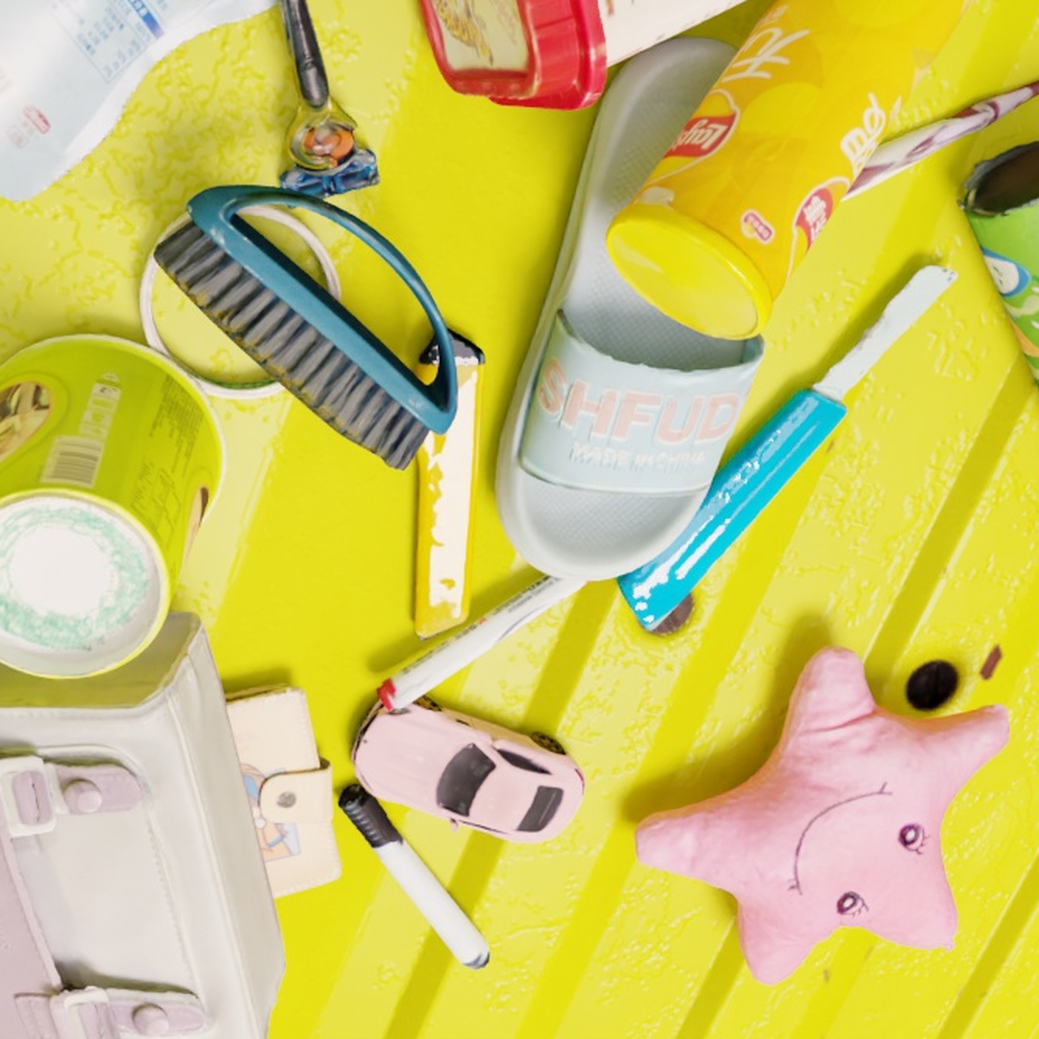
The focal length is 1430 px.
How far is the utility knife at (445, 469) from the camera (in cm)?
66.2
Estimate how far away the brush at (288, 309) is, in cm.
58.6
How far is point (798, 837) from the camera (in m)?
0.704
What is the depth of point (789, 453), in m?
0.679
